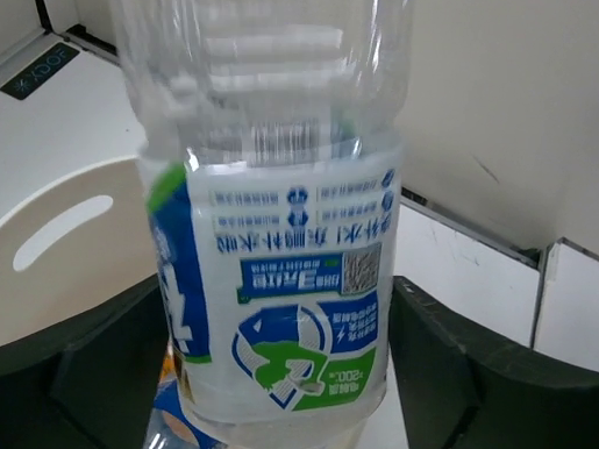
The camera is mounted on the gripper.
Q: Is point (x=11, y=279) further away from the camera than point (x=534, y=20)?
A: no
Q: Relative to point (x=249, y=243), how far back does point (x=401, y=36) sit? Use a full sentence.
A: In this image, point (x=401, y=36) is behind point (x=249, y=243) by roughly 35.8 cm.
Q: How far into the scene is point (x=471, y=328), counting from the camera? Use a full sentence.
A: The estimated depth of point (x=471, y=328) from the camera is 9.6 cm.
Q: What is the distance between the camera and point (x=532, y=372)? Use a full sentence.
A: The camera is separated from point (x=532, y=372) by 7.0 cm.
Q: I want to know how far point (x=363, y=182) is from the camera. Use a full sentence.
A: The camera is separated from point (x=363, y=182) by 10.7 cm.
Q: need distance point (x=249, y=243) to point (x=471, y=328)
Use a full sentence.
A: The distance from point (x=249, y=243) to point (x=471, y=328) is 5.3 cm.
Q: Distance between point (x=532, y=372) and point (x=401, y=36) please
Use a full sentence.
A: The estimated distance from point (x=401, y=36) to point (x=532, y=372) is 45.6 cm.
